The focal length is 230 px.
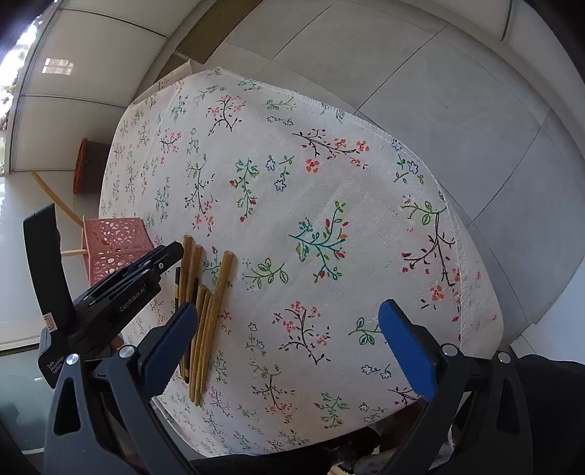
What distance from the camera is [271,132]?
16.7cm

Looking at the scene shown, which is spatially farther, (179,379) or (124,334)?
(124,334)

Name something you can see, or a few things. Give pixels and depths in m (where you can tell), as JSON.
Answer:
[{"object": "floral tablecloth", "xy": [366, 190], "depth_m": 0.139}, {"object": "red bin", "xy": [82, 164]}]

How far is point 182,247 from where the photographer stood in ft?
0.692

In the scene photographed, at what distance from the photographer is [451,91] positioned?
10.56 inches

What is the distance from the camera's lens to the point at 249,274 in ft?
0.621

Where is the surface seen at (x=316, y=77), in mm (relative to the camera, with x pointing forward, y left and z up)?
(399, -61, 362)

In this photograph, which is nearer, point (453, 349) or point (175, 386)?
point (453, 349)

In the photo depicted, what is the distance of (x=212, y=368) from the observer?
0.779ft

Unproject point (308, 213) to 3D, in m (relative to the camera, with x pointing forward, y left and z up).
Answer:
(0.157, -0.014, 0.020)

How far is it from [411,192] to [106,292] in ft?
0.762

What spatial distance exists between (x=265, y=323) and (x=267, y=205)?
101 mm

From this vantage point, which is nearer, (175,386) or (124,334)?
(175,386)

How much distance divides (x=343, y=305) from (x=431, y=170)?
0.317 metres

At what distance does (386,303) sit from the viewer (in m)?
0.103

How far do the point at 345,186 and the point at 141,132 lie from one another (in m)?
0.366

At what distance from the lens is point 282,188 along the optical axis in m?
0.166

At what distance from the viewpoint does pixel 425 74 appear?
286 millimetres
